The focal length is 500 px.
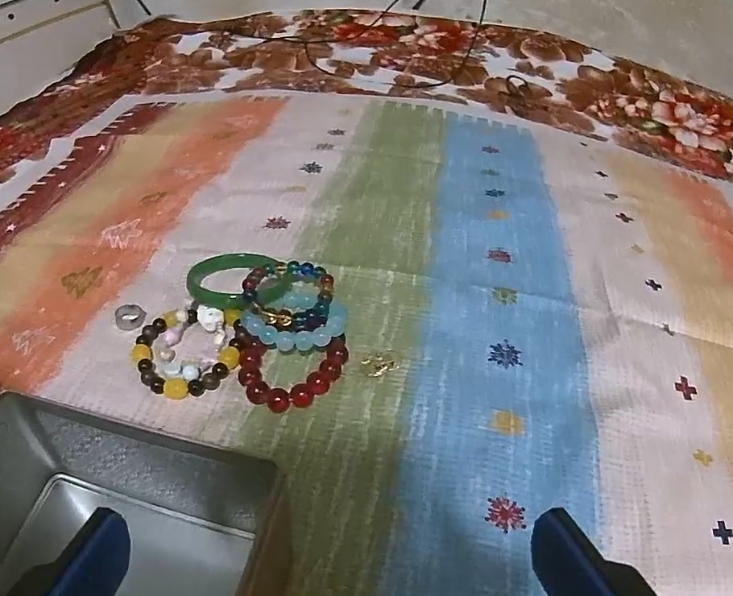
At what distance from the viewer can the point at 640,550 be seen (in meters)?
0.203

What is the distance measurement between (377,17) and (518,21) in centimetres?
30.1

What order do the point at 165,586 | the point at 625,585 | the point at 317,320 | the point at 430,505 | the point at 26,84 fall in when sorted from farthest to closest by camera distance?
the point at 26,84 → the point at 317,320 → the point at 430,505 → the point at 165,586 → the point at 625,585

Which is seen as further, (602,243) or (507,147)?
(507,147)

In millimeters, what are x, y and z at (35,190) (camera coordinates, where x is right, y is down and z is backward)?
(-393, -147, -492)

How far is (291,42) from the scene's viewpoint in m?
0.891

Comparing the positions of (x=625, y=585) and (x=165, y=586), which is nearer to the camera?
(x=625, y=585)

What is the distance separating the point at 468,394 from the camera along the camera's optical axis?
11.15 inches

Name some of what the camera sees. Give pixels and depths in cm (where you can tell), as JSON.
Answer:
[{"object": "striped cloth", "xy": [615, 381], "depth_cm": 29.7}, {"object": "dark red bead bracelet", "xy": [295, 372]}, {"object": "green bangle", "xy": [225, 279]}, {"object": "light blue bead bracelet", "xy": [299, 329]}, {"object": "yellow-and-brown bead bracelet", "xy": [181, 359]}, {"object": "silver ring", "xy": [131, 317]}]

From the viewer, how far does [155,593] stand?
17.6cm

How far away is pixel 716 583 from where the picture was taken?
183 millimetres

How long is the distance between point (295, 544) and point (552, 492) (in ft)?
0.444

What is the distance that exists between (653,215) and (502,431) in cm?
38.4

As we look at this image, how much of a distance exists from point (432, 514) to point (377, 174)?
0.366m

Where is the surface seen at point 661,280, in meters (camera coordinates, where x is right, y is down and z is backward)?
(0.267, -0.025, -0.392)

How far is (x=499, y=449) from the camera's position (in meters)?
0.253

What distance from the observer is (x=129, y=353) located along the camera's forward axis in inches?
11.48

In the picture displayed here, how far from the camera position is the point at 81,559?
0.239 ft
